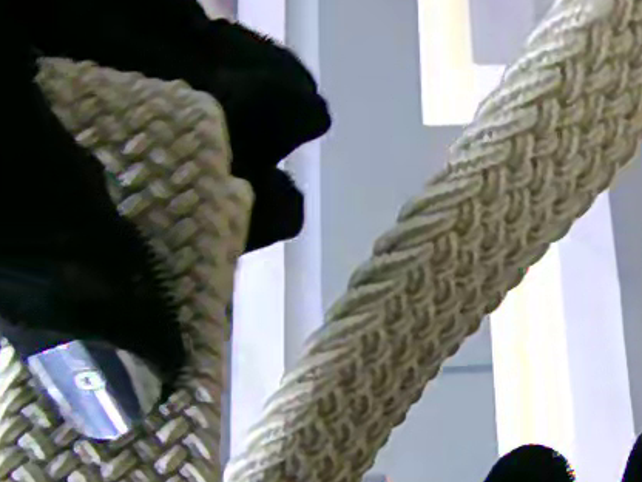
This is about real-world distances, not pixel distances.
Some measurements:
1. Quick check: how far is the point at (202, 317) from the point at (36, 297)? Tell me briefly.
Just about 25 mm.
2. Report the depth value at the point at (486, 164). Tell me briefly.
It's 84 mm away.
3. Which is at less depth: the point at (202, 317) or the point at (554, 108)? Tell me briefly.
The point at (554, 108) is closer.
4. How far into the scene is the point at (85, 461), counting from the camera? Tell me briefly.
Somewhere near 123 mm.
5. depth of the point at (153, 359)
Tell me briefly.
It's about 121 mm away.
